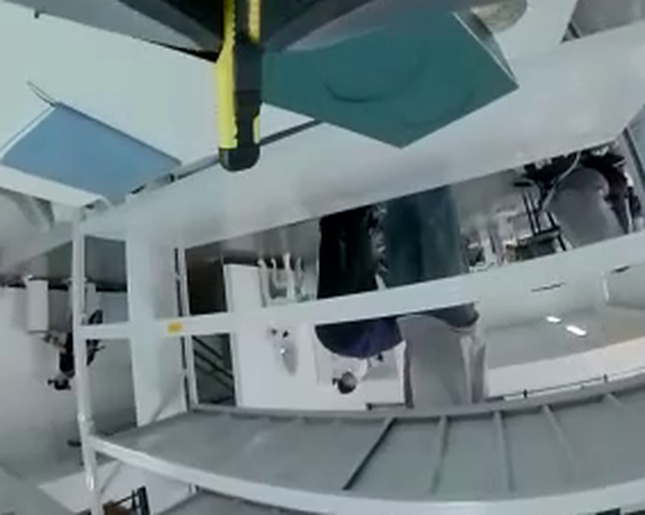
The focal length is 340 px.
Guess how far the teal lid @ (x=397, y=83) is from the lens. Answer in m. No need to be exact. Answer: 0.3 m.
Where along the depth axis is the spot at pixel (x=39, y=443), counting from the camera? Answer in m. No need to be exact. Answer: 3.0 m.
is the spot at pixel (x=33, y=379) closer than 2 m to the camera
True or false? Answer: False.
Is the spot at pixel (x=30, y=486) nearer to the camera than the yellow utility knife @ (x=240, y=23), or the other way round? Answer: The yellow utility knife @ (x=240, y=23).
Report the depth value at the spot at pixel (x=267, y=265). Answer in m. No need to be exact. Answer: 4.3 m.
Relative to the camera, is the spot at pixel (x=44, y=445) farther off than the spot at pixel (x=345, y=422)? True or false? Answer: True.
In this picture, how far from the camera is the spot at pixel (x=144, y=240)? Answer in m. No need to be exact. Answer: 1.4 m.
